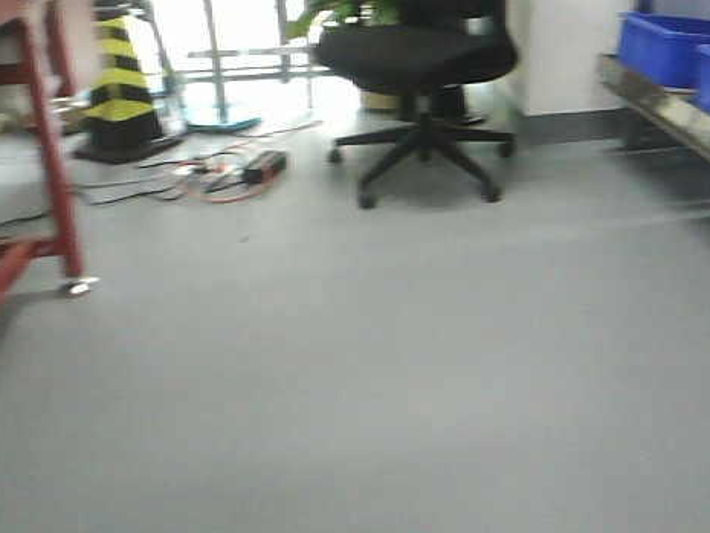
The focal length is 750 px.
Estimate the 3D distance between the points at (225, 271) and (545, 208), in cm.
93.7
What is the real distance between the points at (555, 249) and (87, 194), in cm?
118.7
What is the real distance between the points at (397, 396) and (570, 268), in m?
0.648
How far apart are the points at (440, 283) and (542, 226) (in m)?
0.409
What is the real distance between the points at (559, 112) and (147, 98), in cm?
149.2
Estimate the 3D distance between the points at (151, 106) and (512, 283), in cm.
163.7
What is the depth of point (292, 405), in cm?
146.2
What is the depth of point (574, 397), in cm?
147.7
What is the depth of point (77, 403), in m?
1.480
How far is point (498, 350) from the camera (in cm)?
162.0
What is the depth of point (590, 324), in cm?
168.6
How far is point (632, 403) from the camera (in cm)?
144.4
